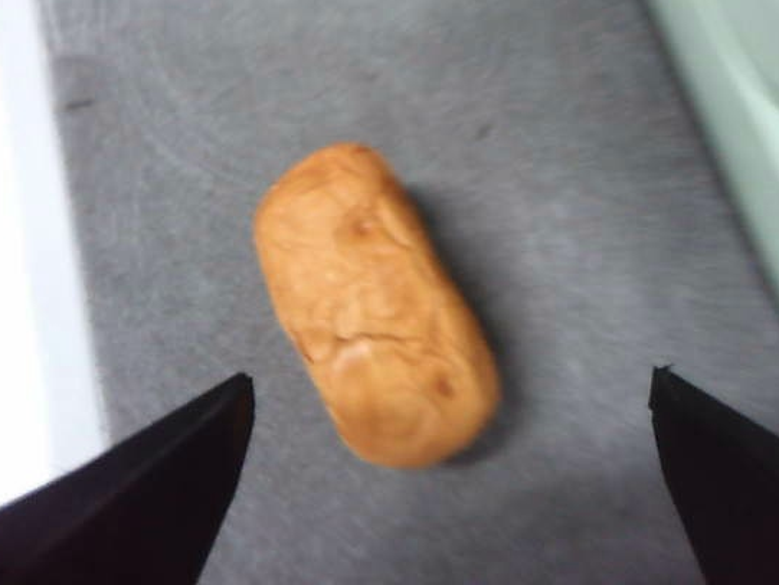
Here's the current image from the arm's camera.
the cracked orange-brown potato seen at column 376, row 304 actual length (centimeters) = 9.1
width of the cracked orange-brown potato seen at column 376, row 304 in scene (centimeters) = 4.4
